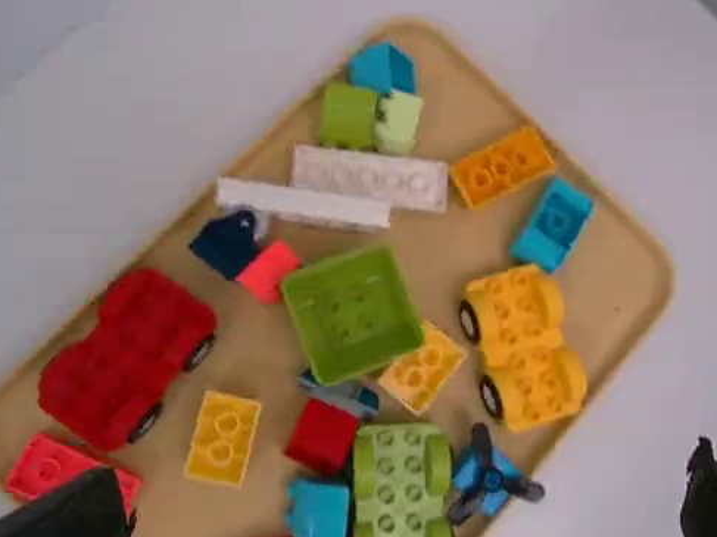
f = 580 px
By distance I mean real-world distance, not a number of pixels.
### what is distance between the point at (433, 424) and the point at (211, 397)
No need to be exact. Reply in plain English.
The actual distance between the point at (433, 424) and the point at (211, 397) is close to 13 centimetres.

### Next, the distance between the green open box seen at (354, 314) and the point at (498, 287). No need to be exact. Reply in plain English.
The segment joining the green open box seen at (354, 314) and the point at (498, 287) has a length of 9 centimetres.

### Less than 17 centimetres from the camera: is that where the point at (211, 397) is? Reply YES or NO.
NO.

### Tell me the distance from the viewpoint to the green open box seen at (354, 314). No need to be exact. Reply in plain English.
The green open box seen at (354, 314) lies at roughly 34 centimetres from the camera.

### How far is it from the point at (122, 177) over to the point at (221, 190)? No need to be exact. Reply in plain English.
The direct distance between the point at (122, 177) and the point at (221, 190) works out to 8 centimetres.

